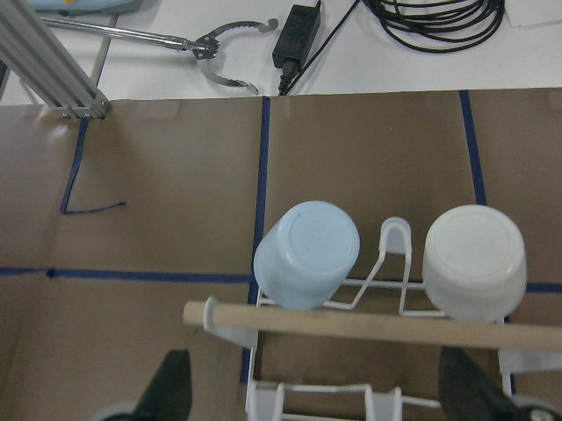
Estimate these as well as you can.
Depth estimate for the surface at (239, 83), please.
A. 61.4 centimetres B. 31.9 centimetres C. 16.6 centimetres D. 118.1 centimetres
A
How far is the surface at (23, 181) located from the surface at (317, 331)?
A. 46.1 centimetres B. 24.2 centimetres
A
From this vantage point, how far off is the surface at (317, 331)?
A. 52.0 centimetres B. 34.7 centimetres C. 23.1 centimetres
C
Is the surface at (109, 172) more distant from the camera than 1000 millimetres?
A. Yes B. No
B
